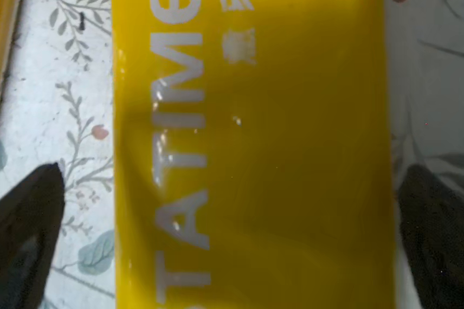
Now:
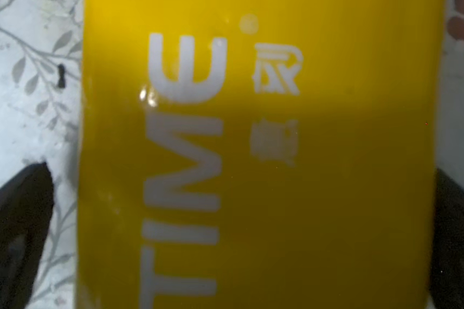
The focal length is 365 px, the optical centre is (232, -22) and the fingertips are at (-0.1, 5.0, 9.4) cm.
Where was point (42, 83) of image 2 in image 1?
[69, 27]
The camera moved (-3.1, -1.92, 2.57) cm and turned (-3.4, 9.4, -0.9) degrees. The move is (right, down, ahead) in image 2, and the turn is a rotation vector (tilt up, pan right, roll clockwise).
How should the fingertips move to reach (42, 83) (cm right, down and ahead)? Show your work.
Match in image 1: (69, 27)
Lens distortion: small
Without the rotation = (69, 27) rotated by (3.4, -9.4, 0.9) degrees = (-9, 5)
Disparity in y = 5 − 83 = -78 px
Pixels from centre = 5 − (-22) = 27 px
Depth = (focal length × move down − pixels from centre × move ahead) / disparity = (365 × (-1.92) − 27 × 2.57) / (-78) = (-700.8 − 69.39) / (-78) = -770.19 / (-78) = 9.9 cm
Right of the camera = (x − centre x) × depth / focal length = (42 − 232) × 9.9 / 365 = -5.2 cm
Down from the camera = (y − centre y) × depth / focal length = (83 − (-22)) × 9.9 / 365 = 2.8 cm
From the fingertips = (right, down, depth) − fingertips = (-5.2, 2.8, 9.9) − (-0.1, 5.0, 9.4) = (-5.1, -2.2, 0.5) cm
If I closed now, would that point be between the fingertips? no
